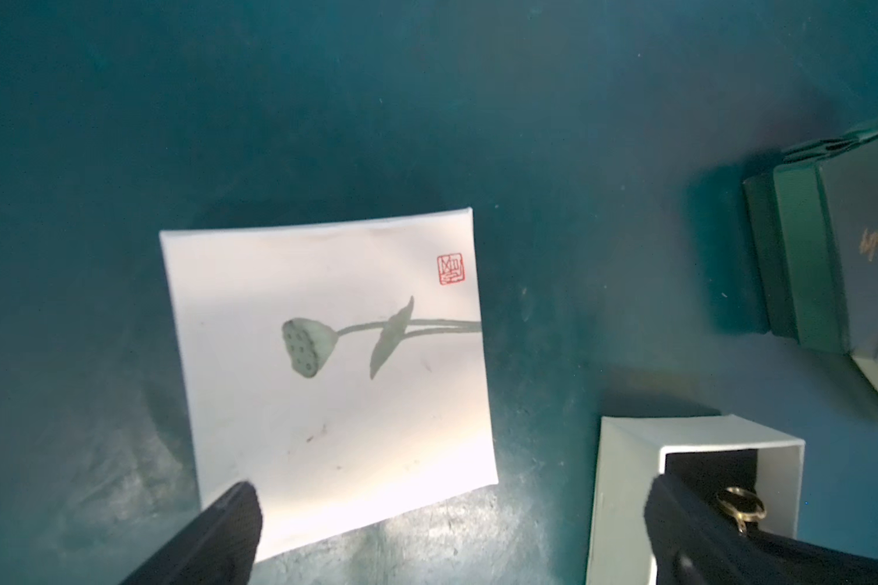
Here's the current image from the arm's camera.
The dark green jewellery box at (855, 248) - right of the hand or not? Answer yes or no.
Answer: yes
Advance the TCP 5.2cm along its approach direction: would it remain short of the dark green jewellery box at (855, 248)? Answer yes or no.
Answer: yes
